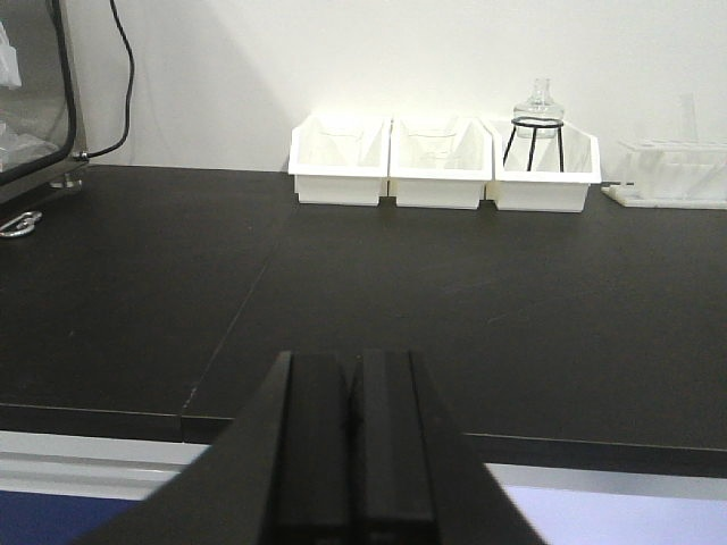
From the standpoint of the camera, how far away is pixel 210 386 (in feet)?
1.46

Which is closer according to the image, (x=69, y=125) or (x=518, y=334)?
(x=518, y=334)

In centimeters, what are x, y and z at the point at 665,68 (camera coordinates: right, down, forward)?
(53.9, -30.8, 98.5)

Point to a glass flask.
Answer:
[539, 114]

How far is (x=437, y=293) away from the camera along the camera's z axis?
0.60 metres

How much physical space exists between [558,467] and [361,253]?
0.36 metres

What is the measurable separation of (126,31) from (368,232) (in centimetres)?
61.1

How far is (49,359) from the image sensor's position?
475mm

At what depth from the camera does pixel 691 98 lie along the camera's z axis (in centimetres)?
100.2

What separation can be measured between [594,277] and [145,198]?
2.173 feet

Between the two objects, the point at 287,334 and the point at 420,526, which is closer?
the point at 420,526

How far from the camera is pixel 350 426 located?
0.305 ft

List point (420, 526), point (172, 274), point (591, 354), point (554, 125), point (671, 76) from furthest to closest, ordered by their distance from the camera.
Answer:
point (671, 76) → point (554, 125) → point (172, 274) → point (591, 354) → point (420, 526)

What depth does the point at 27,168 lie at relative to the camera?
32.29 inches

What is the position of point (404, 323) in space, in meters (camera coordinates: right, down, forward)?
(0.049, 0.074, 0.539)

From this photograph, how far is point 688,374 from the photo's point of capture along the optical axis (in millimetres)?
473

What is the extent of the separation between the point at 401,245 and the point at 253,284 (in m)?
0.21

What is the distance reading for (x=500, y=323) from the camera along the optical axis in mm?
543
